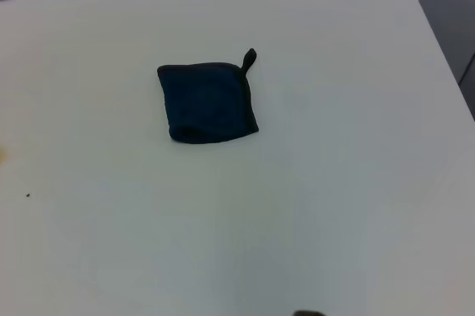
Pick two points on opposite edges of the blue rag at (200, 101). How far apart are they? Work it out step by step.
Actual span ≈ 10.6 cm
Endpoints: (165, 109), (249, 92)
Span in pixels = sqrt((249 - 165)^2 + (109 - 92)^2) = 86 px
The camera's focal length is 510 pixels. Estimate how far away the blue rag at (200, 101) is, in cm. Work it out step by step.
Distance = focal length * actual span / span in pixels = 510 * 10.6 / 86 = 62.9 cm
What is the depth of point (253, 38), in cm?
68.7
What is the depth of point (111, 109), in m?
0.635
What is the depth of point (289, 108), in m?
0.625
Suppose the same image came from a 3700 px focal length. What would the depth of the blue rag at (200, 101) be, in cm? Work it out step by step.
Distance = focal length * actual span / span in pixels = 3700 * 10.6 / 86 = 456.0 cm
